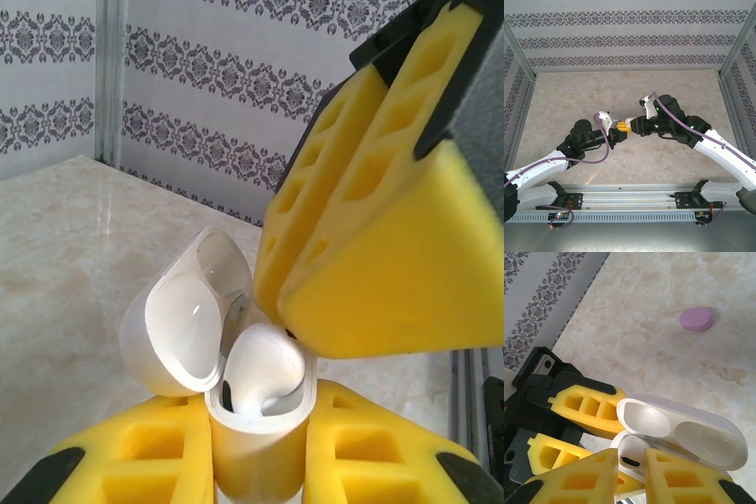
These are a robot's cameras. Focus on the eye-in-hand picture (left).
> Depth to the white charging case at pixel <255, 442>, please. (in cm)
roughly 7.1 centimetres
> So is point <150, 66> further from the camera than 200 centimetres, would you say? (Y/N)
N
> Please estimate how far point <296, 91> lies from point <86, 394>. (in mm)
roughly 532 millimetres
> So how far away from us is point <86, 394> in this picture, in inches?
roughly 14.5 inches
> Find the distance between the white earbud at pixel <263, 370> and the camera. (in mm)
roughly 75 millimetres
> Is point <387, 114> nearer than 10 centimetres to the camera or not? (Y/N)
Y
